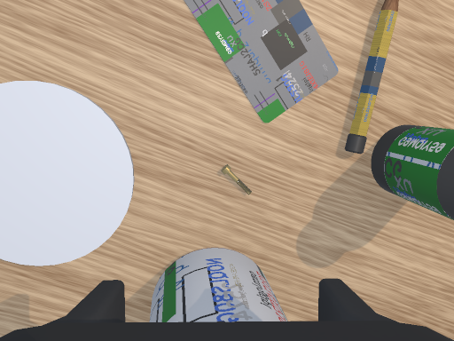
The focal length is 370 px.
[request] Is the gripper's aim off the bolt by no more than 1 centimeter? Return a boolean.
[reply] false
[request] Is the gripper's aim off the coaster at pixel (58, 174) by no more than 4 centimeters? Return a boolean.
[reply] false
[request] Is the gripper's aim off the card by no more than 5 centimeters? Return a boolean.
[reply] false
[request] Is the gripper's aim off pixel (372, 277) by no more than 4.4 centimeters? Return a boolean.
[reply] false
